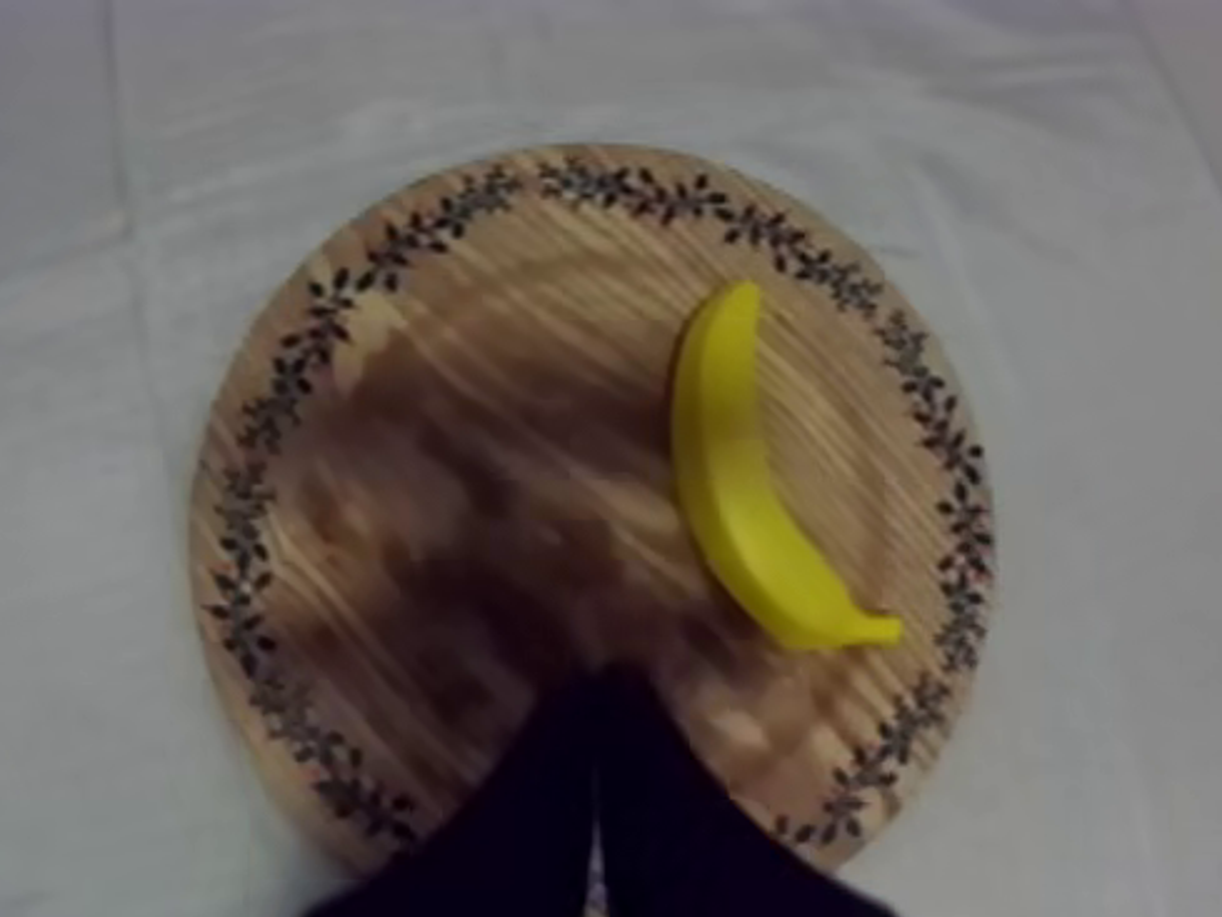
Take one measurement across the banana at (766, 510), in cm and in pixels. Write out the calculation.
Physical size ≈ 12.7 cm
Endpoints: (687, 324), (825, 648)
Size in the image = √((825 - 687)² + (648 - 324)²) = 352 px
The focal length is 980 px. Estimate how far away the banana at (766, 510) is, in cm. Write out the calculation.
Depth = focal length · physical size / size in the image = 980 · 12.7 / 352 = 35.4 cm
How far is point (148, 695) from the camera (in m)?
0.312
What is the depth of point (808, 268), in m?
0.379
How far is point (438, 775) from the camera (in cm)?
32.4
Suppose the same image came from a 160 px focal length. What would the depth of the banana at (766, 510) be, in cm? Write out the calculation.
Depth = focal length · physical size / size in the image = 160 · 12.7 / 352 = 5.8 cm
